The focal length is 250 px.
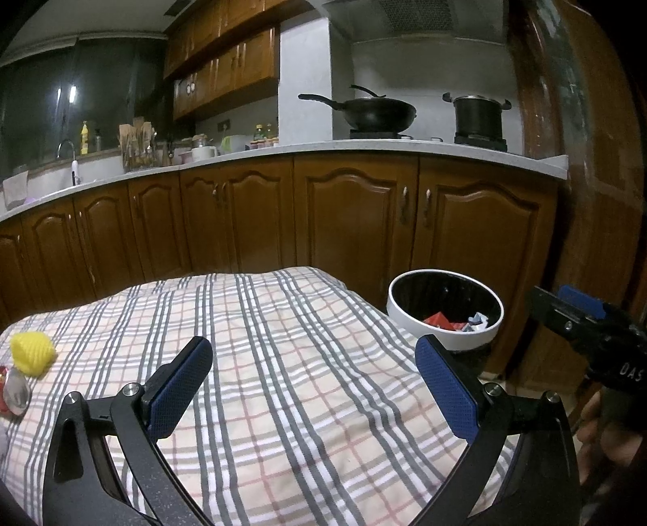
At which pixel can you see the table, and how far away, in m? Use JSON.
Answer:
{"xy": [283, 324], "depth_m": 0.353}

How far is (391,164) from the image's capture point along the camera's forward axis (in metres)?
0.685

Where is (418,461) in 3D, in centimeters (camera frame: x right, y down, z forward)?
(9.1, 16.7, 15.0)

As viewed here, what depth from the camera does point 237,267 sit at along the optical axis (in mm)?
1281

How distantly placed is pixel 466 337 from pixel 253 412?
270 mm

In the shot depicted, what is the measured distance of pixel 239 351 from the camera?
0.297m

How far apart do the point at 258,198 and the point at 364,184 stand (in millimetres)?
487

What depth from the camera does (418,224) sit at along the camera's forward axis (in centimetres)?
70.8

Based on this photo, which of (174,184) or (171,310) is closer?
(171,310)

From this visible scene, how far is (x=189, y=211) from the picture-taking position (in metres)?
1.381

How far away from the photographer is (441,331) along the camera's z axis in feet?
0.922

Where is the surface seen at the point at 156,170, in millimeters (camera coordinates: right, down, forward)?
(-923, -566, 1196)

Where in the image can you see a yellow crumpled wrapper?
(31, 351)

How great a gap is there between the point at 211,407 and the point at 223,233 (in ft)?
3.753

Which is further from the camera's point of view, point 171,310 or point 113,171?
point 113,171

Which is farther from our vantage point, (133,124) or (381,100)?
(133,124)

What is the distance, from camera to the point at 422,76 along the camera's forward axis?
0.921 meters

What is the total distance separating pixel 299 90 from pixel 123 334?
128.8 centimetres

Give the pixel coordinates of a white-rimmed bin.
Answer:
(445, 310)

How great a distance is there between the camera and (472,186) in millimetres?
577
